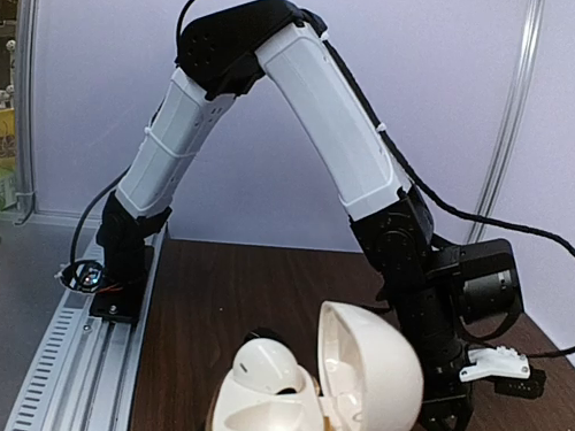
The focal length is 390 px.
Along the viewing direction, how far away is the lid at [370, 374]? 69 mm.
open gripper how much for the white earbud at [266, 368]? 15 mm.
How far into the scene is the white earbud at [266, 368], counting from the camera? 82 mm.
